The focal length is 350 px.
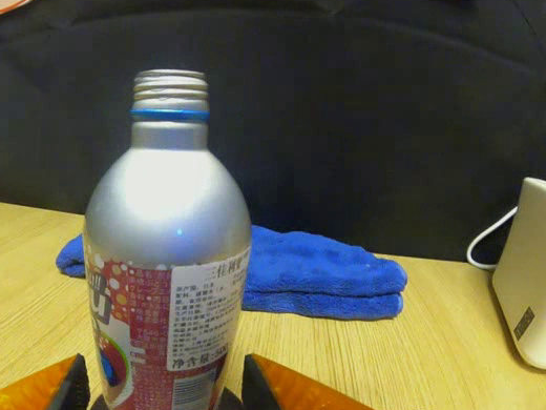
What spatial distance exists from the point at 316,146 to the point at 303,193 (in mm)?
69

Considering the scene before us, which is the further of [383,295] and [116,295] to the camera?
[383,295]

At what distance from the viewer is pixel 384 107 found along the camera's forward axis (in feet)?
1.227

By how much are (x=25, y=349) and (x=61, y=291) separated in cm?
9.3

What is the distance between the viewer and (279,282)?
0.299 metres

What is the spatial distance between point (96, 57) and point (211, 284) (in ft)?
1.390

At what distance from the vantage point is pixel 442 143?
0.386m

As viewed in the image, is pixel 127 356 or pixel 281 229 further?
pixel 281 229

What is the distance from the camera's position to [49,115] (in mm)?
399

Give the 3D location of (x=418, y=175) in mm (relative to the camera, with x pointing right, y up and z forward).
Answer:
(192, 44, 407)

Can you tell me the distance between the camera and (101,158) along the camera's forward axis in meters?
0.429

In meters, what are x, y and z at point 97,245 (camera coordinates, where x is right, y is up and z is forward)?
(-0.054, -0.014, 0.093)

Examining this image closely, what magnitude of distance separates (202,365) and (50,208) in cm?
49.8

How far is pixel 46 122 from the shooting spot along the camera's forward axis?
0.404m

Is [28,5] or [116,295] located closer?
[116,295]

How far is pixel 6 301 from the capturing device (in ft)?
0.751

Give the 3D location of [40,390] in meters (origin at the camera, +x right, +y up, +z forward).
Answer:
(-0.081, -0.081, 0.086)

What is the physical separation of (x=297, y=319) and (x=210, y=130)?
0.865ft

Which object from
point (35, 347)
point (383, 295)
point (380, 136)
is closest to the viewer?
point (35, 347)

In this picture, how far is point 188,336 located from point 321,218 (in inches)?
13.76

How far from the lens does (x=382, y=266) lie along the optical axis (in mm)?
318

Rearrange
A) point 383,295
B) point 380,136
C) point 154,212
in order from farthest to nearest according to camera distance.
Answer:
point 380,136
point 383,295
point 154,212

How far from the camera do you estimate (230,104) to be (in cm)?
38.6
